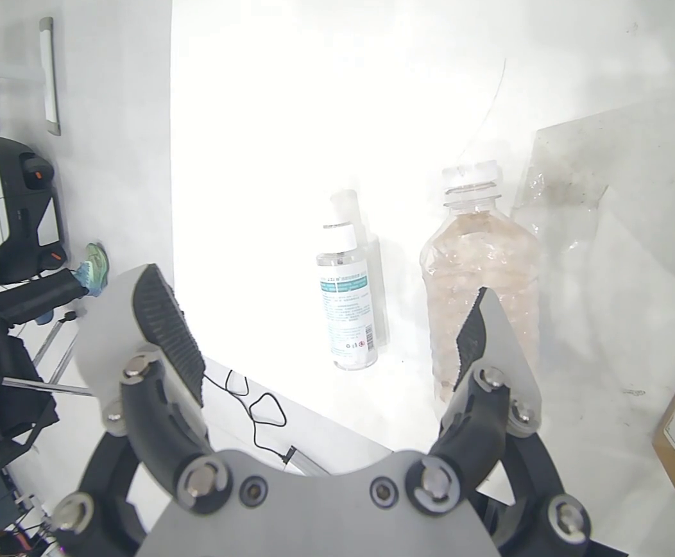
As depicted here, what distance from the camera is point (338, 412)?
31.3 centimetres

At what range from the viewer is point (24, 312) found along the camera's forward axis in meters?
1.103

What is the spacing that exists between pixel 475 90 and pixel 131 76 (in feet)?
4.393

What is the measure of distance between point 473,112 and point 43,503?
6.369 metres

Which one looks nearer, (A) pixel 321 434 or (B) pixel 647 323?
(B) pixel 647 323

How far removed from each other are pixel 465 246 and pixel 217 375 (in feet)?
4.469

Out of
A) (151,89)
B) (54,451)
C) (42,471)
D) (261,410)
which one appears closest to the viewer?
(151,89)

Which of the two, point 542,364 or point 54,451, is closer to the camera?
point 542,364

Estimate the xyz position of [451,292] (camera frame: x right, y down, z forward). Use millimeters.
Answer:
(68, 8, 187)

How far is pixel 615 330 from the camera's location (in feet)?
0.655

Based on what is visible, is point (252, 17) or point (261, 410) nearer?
point (252, 17)

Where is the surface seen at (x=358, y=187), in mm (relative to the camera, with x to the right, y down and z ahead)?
(17, -70, 238)

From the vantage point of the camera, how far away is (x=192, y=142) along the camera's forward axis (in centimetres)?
28.6

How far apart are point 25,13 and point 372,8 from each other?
80.04 inches

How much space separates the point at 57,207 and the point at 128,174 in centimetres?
64.7

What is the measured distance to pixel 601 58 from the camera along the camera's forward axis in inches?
6.35

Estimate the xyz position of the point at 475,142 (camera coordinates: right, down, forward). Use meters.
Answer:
(0.089, -0.088, 0.199)

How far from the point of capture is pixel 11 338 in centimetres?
105.0

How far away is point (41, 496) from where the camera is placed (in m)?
3.649

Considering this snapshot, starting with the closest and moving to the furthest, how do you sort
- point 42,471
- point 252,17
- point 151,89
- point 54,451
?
point 252,17 → point 151,89 → point 54,451 → point 42,471

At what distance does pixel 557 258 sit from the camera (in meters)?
0.201

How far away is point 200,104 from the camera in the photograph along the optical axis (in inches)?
10.60

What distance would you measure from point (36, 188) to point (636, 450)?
2096 millimetres
